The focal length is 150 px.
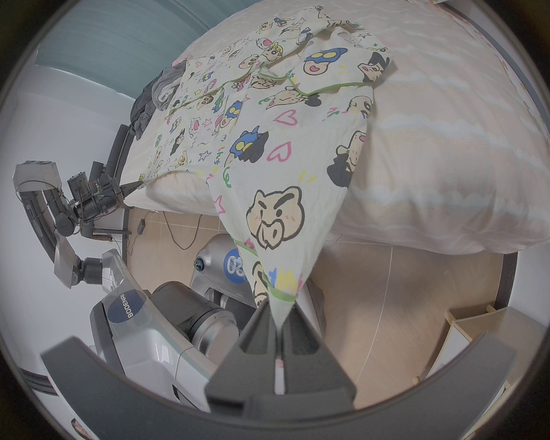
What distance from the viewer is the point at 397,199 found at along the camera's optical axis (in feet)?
0.380

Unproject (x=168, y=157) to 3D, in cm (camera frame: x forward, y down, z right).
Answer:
(27.0, -13.9, -23.5)

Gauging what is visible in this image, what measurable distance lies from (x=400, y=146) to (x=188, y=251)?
44.36 inches

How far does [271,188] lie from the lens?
0.099 metres

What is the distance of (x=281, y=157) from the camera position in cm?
10.4

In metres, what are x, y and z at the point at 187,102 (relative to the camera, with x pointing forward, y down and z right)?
(0.280, -0.302, -0.221)

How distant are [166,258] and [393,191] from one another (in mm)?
1443

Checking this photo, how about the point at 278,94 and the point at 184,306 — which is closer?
the point at 278,94

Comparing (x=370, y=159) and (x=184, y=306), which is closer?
(x=370, y=159)

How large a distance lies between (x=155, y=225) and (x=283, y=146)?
5.433 ft

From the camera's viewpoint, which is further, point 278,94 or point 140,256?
point 140,256

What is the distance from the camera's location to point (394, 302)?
15.33 inches

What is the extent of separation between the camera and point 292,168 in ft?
0.313

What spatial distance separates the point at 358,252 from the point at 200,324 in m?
0.508

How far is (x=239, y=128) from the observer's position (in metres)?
0.150

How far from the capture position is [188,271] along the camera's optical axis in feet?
2.982

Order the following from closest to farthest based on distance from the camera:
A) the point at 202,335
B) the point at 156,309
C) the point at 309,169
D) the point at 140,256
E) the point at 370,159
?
the point at 309,169 < the point at 370,159 < the point at 156,309 < the point at 202,335 < the point at 140,256

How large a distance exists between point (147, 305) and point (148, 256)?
160.8cm

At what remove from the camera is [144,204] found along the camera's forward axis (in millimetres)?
520

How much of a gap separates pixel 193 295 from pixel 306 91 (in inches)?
15.53

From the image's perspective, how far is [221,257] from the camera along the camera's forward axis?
42.1 centimetres

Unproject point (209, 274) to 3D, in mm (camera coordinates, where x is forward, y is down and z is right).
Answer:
(432, 172, -206)

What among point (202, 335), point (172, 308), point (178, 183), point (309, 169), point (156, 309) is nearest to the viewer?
point (309, 169)
